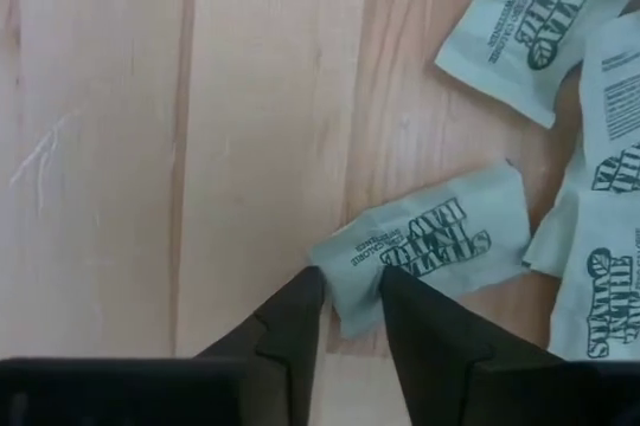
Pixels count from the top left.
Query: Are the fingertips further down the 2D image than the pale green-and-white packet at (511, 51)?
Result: Yes
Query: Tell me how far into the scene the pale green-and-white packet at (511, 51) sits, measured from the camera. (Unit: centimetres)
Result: 10.5 centimetres
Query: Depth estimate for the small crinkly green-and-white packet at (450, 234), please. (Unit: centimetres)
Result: 10.9 centimetres
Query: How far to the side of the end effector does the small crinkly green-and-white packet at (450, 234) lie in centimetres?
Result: Right 2.8 centimetres
